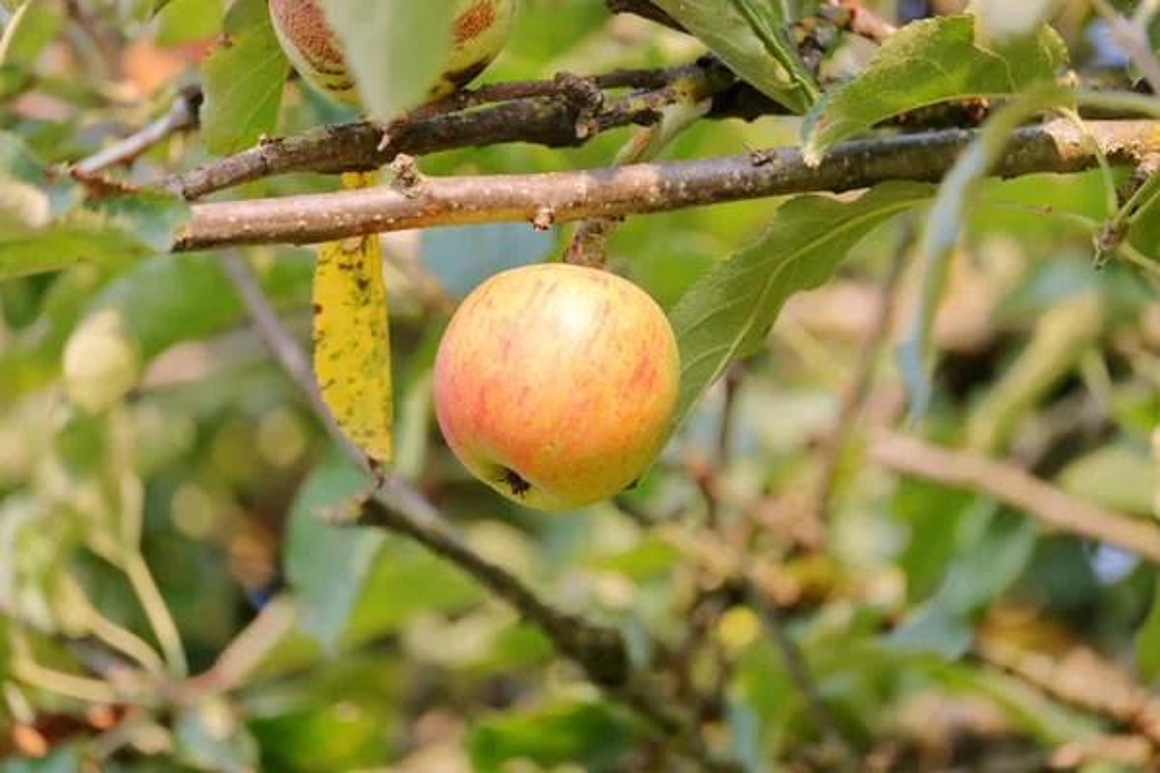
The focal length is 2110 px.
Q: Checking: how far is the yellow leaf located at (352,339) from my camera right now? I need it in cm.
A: Roughly 63.1 cm
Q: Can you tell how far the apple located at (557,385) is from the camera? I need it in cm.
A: Roughly 57.2 cm
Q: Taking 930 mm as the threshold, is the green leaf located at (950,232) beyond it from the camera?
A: No
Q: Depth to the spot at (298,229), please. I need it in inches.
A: Roughly 22.1 in
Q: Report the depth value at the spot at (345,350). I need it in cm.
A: Roughly 63.0 cm
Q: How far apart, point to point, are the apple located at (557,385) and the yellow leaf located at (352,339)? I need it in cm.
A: Roughly 8.7 cm
